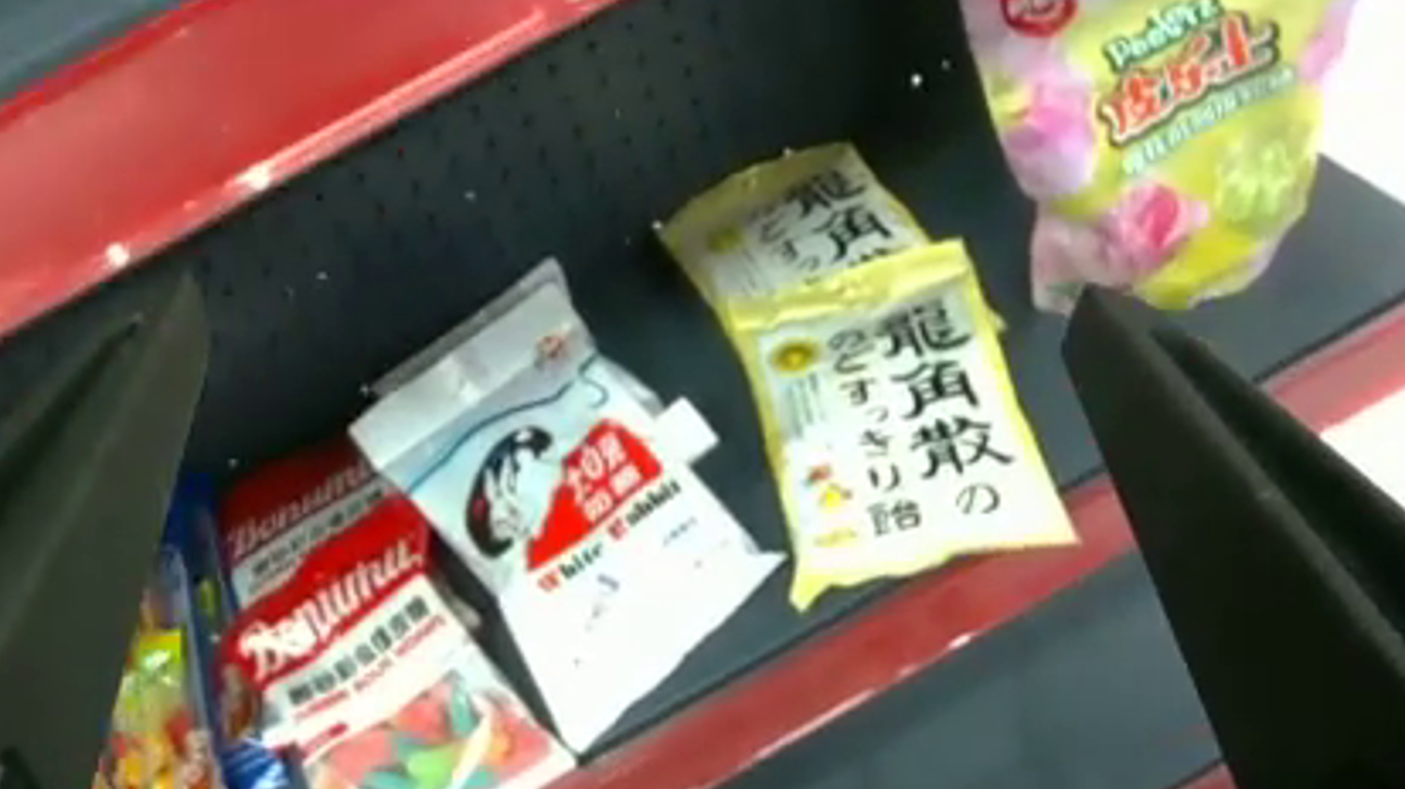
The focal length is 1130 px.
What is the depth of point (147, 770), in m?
0.575
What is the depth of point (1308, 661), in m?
0.089
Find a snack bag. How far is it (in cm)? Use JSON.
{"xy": [1154, 39], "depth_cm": 49.5}
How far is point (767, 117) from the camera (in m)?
0.699
